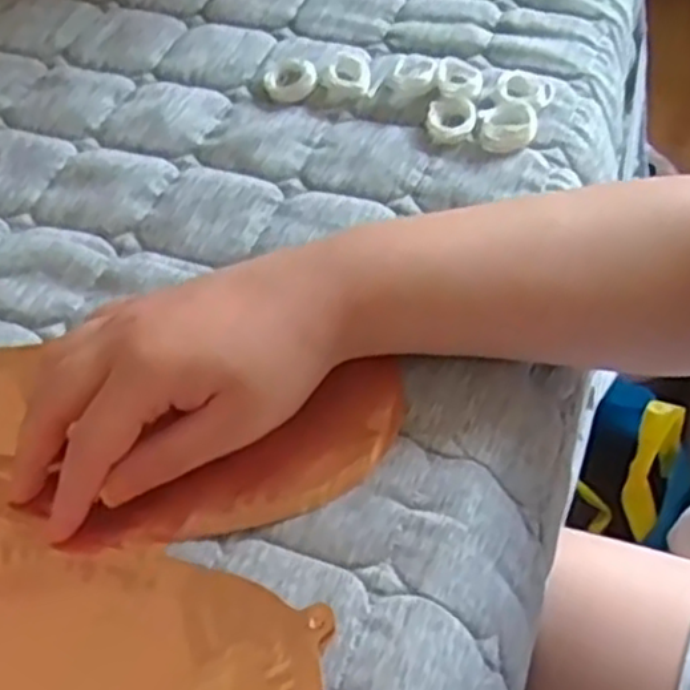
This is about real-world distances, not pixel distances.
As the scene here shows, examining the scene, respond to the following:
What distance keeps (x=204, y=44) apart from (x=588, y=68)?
236 mm

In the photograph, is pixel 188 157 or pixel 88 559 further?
pixel 188 157

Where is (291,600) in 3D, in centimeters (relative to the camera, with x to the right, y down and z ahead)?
(-2.0, 9.8, 35.4)

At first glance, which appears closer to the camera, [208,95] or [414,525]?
[414,525]

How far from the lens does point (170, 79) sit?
0.557 meters

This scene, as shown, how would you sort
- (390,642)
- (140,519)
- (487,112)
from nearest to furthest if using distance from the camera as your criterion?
(390,642) → (140,519) → (487,112)

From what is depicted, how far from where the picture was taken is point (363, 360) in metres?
0.400

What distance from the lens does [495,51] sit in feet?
1.797

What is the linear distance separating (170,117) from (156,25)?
0.101 meters

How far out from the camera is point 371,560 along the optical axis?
1.194 ft

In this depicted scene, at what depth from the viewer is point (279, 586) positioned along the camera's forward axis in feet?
1.178

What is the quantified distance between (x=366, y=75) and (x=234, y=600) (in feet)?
1.052

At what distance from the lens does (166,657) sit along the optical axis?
345 mm

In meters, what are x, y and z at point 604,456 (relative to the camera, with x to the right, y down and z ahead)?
(0.292, 0.126, 1.022)

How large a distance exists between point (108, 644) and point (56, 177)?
26.7 cm

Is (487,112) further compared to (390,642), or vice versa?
(487,112)

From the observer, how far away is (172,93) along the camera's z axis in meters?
0.545

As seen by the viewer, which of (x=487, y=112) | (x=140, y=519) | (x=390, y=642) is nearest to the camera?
(x=390, y=642)

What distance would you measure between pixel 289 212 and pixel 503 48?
7.04 inches

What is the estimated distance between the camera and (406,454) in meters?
0.388

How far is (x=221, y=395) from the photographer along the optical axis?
1.198ft

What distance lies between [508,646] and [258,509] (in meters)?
0.120

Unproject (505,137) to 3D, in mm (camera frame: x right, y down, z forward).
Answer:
(86, -111, 489)
